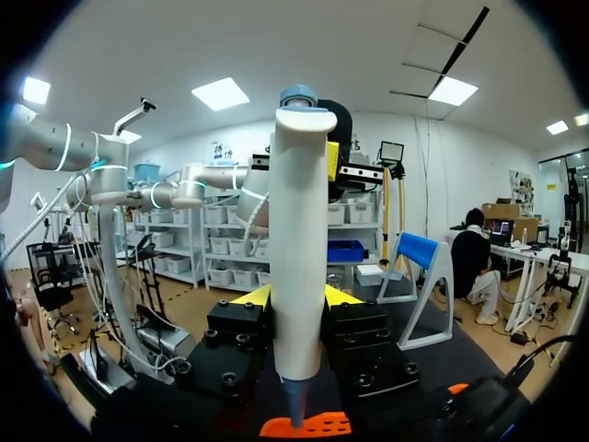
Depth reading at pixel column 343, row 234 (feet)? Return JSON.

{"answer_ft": 8.8}

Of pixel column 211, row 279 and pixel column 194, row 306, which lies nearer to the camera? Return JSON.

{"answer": "pixel column 194, row 306"}

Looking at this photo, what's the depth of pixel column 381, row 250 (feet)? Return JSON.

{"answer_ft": 7.9}

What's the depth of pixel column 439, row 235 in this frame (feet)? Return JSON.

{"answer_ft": 7.9}

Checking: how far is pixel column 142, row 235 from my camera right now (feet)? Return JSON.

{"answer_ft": 9.0}

